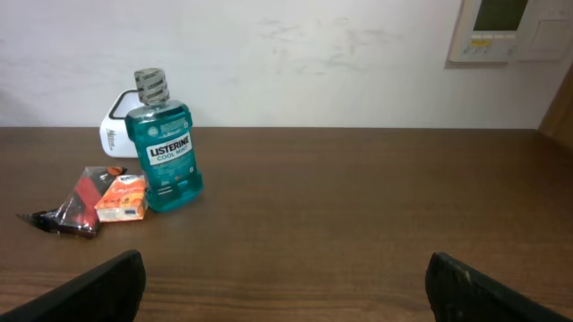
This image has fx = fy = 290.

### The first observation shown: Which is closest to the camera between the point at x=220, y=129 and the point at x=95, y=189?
The point at x=95, y=189

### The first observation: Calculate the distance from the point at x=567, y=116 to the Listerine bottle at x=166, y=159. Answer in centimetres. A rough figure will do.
About 79 centimeters

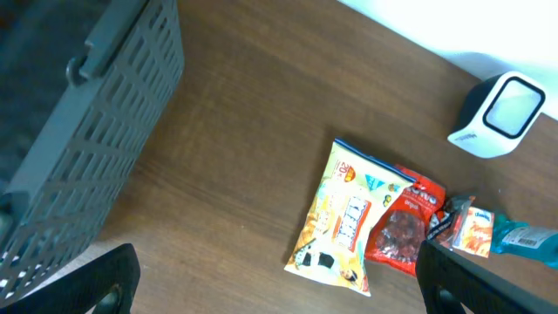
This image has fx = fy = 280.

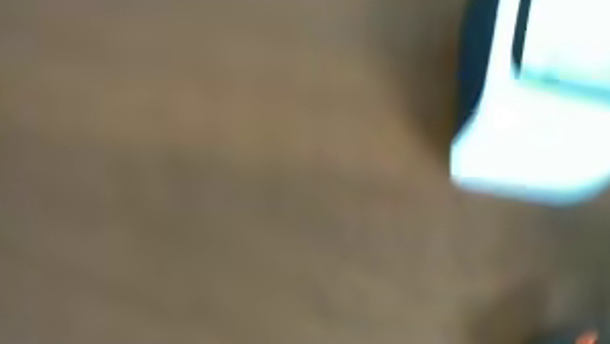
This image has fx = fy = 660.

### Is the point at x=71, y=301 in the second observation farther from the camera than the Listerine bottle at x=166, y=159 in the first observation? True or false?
False

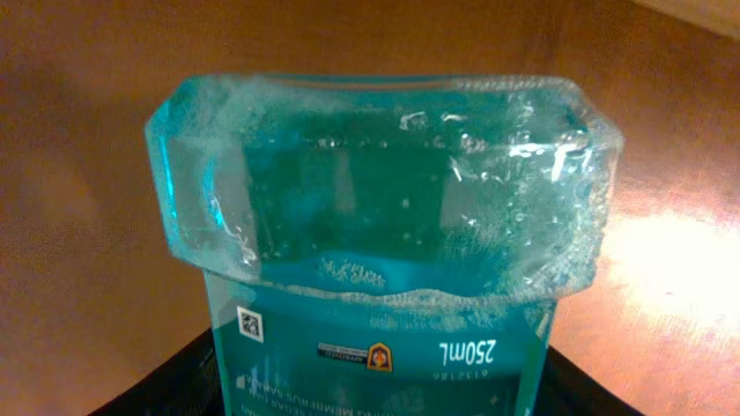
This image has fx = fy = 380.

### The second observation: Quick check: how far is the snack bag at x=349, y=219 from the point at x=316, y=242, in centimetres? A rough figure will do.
About 6 centimeters

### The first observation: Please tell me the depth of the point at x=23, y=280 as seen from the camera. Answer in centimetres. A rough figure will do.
About 29 centimeters

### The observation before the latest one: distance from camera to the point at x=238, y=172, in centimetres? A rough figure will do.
About 33 centimeters

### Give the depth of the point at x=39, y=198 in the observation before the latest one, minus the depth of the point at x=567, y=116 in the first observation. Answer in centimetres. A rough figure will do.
-30 centimeters

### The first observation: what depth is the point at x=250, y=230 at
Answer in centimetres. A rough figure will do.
About 36 centimeters

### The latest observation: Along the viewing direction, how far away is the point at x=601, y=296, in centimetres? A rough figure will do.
About 20 centimeters

